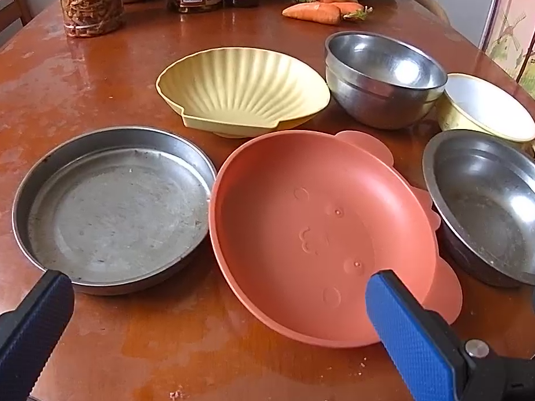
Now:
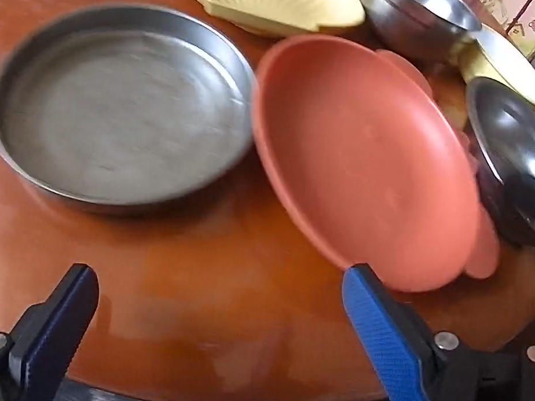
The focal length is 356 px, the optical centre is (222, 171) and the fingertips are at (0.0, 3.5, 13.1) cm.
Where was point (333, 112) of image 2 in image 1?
[292, 197]
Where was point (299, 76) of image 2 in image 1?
[258, 171]
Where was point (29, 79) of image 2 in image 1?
[46, 194]
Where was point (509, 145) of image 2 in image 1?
[492, 187]
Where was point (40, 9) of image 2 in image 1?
[55, 132]
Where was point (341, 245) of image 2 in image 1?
[292, 313]
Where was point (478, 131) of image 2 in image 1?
[432, 189]
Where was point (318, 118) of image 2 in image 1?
[277, 205]
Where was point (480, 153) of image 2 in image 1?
[437, 209]
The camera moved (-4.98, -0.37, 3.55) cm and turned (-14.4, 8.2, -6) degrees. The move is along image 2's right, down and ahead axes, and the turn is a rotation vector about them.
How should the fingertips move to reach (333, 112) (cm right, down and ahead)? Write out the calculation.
In image 1: (292, 197)
Lens distortion: small
Without the rotation = (292, 197) rotated by (14.4, -8.2, 6) degrees = (242, 112)
Disparity in x = 242 - 333 = -91 px
Pixels from centre = 242 - 222 = 20 px
Depth = (focal length · move right - pixels from centre · move ahead) / disparity = (356 · (-4.98) - 20 · 3.55) / (-91) = (-1772.88 - 71) / (-91) = -1843.88 / (-91) = 20.3 cm
Right of the camera ≈ 6.6 cm
Down from the camera ≈ -3.5 cm
Offset = (right, down, depth) - fingertips = (6.6, -3.5, 20.3) - (0.0, 3.5, 13.1) = (6.6, -7.0, 7.2) cm
If I closed now, would that point be between the fingertips? no
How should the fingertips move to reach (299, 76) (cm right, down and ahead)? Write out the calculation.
In image 1: (258, 171)
Lens distortion: small
Without the rotation = (258, 171) rotated by (14.4, -8.2, 6) degrees = (212, 81)
Disparity in x = 212 - 299 = -87 px
Pixels from centre = 212 - 222 = -10 px
Depth = (focal length · move right - pixels from centre · move ahead) / disparity = (356 · (-4.98) - (-10) · 3.55) / (-87) = (-1772.88 - (-35.5)) / (-87) = -1737.38 / (-87) = 20.0 cm
Right of the camera ≈ 4.5 cm
Down from the camera ≈ -5.5 cm
Offset = (right, down, depth) - fingertips = (4.5, -5.5, 20.0) - (0.0, 3.5, 13.1) = (4.5, -9.0, 6.9) cm
If I closed now, would that point be between the fingertips? no
